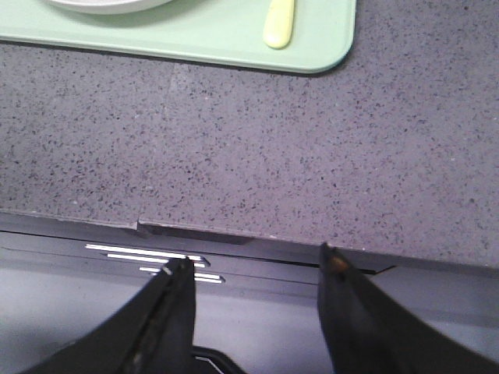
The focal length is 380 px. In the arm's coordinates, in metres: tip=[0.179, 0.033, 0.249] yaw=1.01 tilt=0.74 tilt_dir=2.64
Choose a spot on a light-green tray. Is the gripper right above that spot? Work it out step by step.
Light-green tray: at (215, 31)
Going straight down, the gripper lands at: (277, 327)
Error right in the image ~ -0.038 m
Error up in the image ~ 0.222 m
Image right, in the arm's axes = (cos(yaw), sin(yaw)) = (cos(1.01), sin(1.01)) = (0.532, 0.847)
Image up, in the arm's axes = (-sin(yaw), cos(yaw)) = (-0.847, 0.532)
Move = error right * image right + error up * image up = -0.038 * (0.532, 0.847) + 0.222 * (-0.847, 0.532) = (-0.208, 0.086) m
New position = tip + move = (0.179, 0.033) + (-0.208, 0.086) = (-0.029, 0.119) m
Length of the move = sqrt((-0.208)**2 + 0.086**2) = 0.225 m
Lined up (within 0.02 m)? 0.225 >= 0.02, so no
